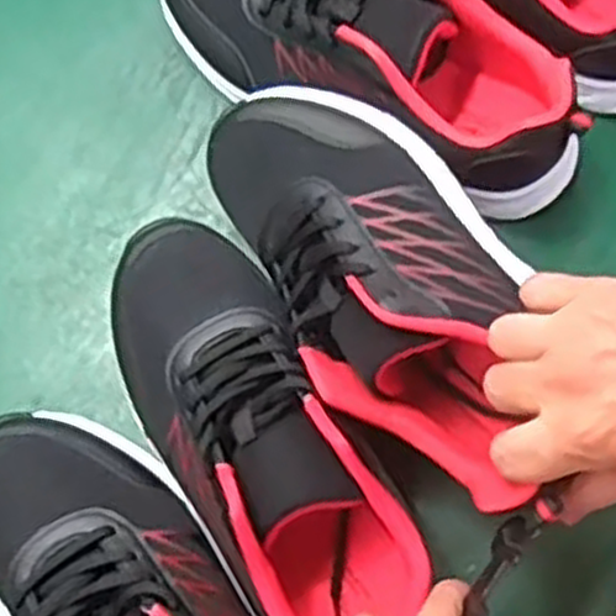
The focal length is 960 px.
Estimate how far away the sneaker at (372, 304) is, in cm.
47.0
